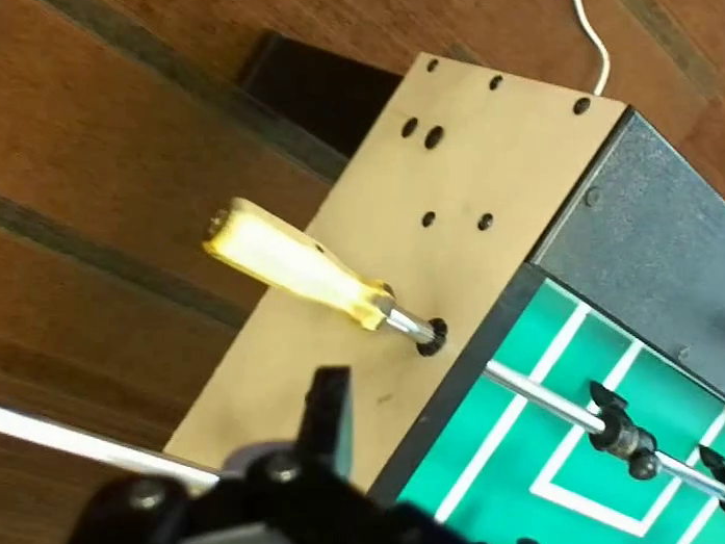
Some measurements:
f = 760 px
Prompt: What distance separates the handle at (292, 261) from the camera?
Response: 0.452 m

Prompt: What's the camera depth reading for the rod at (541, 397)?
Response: 0.596 m

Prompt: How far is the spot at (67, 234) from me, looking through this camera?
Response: 1.295 m

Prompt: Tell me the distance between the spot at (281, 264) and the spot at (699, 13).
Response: 1.492 m

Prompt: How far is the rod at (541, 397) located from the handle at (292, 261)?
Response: 0.256 m

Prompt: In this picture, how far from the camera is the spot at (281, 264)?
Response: 0.449 m

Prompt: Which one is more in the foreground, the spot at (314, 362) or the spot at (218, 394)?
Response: The spot at (314, 362)

